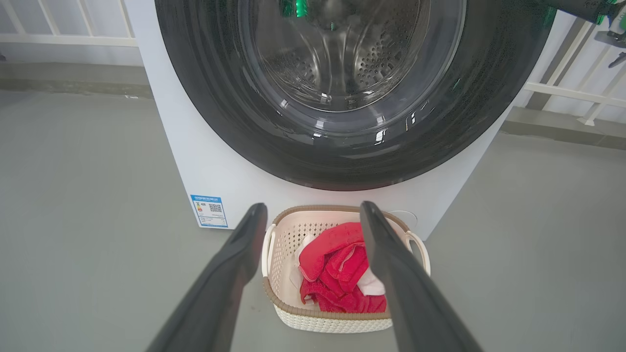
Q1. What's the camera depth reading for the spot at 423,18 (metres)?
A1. roughly 0.338 meters

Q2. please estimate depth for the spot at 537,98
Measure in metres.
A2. roughly 1.202 meters

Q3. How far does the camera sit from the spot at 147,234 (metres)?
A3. roughly 0.556 meters

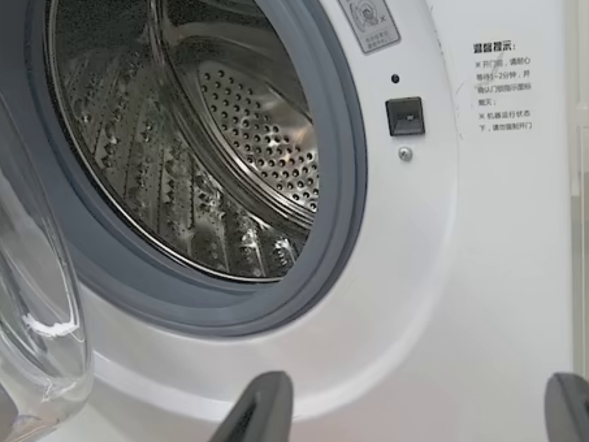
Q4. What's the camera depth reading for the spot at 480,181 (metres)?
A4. roughly 0.371 meters

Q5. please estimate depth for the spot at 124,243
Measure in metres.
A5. roughly 0.632 meters

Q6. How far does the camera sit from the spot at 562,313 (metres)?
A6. roughly 0.375 meters

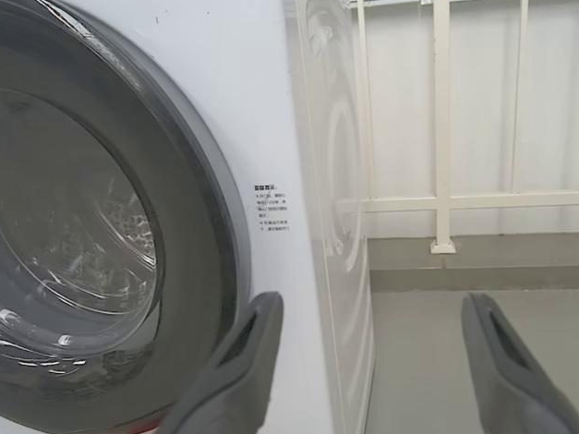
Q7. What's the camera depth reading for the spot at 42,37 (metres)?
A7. roughly 0.427 meters

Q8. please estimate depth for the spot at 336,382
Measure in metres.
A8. roughly 0.527 meters

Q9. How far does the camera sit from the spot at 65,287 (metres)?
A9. roughly 0.605 meters

